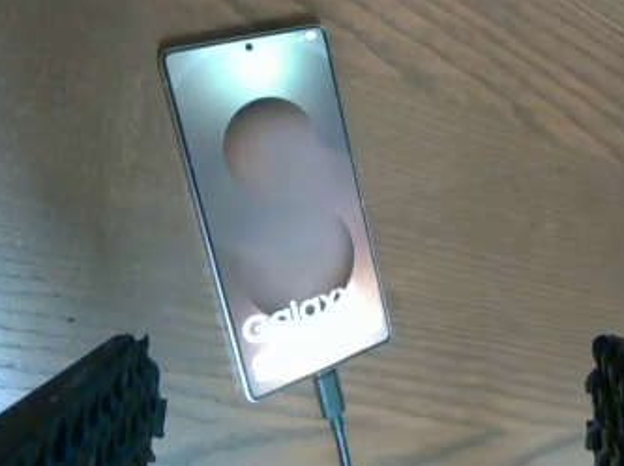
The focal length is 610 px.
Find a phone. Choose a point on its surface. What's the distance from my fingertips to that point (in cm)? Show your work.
Where the fingertips would meet: at (379, 371), depth: about 9.5 cm
Phone: at (253, 90), depth: about 27.2 cm
Forward = object depth - fingertip depth = 27.2 - 9.5 = 17.7 cm
Right of the fingertips: about -5.8 cm
Down from the fingertips: about -6.3 cm
Straight-line distance = sqrt(forward^2 + right^2 + down^2) = sqrt(17.7^2 + (-5.8)^2 + (-6.3)^2) = 19.7 cm
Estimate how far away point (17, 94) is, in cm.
23.3
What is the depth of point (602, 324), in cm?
40.7
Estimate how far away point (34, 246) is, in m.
0.237
